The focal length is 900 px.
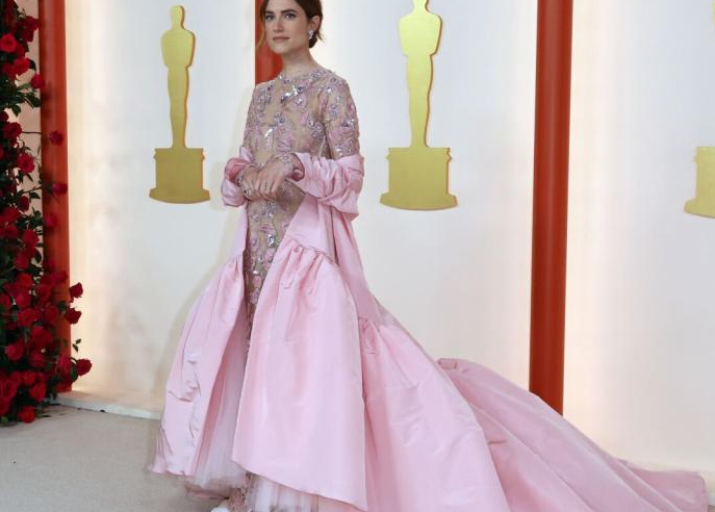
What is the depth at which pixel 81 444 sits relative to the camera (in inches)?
139

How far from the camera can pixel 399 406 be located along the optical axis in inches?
91.1

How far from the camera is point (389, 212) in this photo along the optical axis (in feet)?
12.6

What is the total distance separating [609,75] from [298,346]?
1.80 m

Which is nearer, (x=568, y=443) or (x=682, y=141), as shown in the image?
(x=568, y=443)

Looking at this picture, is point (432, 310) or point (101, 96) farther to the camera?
point (101, 96)

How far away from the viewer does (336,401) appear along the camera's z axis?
7.28 ft

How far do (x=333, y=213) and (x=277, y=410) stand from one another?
0.59 meters

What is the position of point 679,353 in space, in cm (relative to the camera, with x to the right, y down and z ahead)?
(119, 36, 335)

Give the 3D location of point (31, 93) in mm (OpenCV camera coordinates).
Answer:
(-1452, -726, 3976)

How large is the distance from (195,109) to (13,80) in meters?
0.82

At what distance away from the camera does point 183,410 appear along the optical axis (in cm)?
253

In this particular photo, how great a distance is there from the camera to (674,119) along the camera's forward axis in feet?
10.9

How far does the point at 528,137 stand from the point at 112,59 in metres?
2.14

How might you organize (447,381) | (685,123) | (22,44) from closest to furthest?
(447,381)
(685,123)
(22,44)

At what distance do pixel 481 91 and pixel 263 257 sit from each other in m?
1.49

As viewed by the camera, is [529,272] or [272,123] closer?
[272,123]

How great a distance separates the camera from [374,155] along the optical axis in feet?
12.6

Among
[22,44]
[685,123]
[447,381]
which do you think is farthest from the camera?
[22,44]

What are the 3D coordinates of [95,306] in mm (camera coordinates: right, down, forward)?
(-1341, 258, 4553)

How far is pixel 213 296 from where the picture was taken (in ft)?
8.42

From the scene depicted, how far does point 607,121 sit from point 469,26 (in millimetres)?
673

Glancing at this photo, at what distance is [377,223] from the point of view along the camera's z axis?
3854mm
